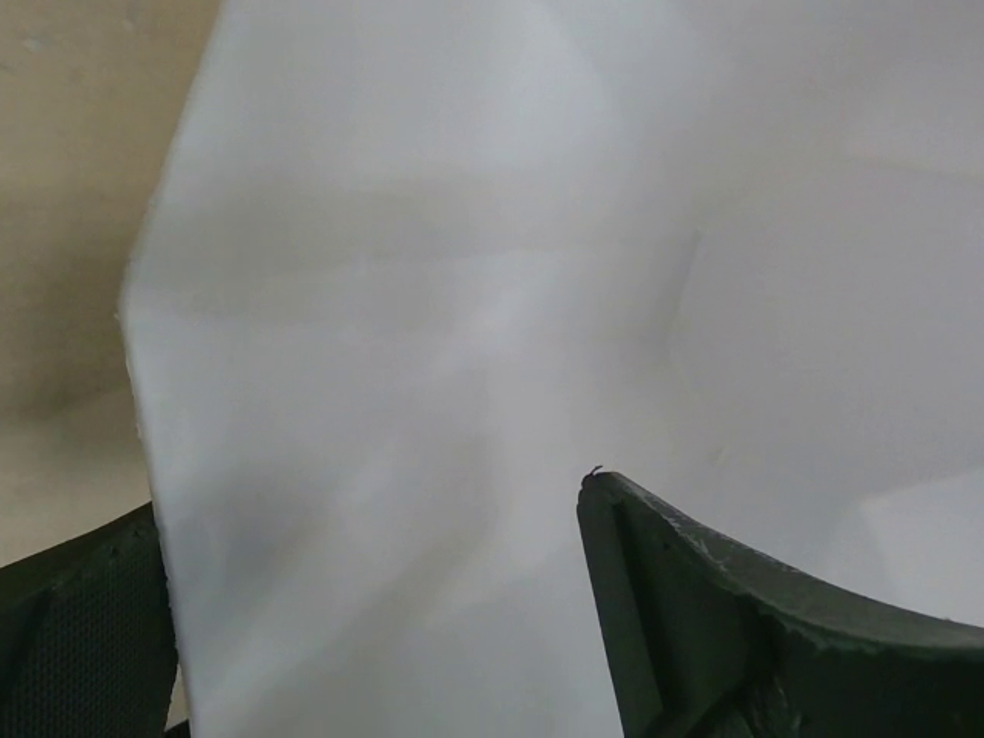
In this image, the white bin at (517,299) sits on the gripper's right.
Depth-wise, along the approach, the white bin lies in front of the fingers by 3.9 inches.
